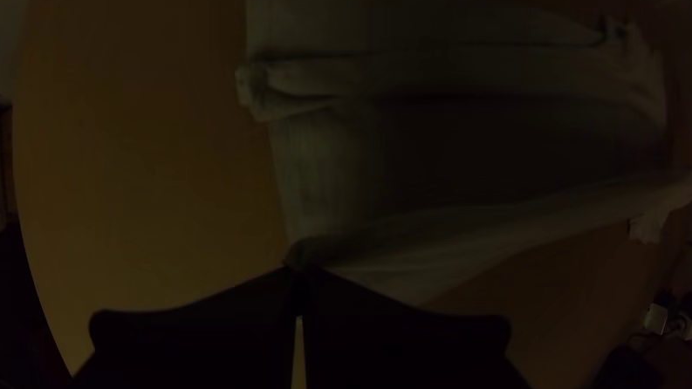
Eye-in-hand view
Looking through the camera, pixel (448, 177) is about 0.201 m away.
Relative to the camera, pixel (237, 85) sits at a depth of 0.200 m.
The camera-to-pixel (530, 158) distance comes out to 0.210 m.
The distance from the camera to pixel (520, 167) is 0.209 m.
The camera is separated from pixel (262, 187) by 0.211 m.
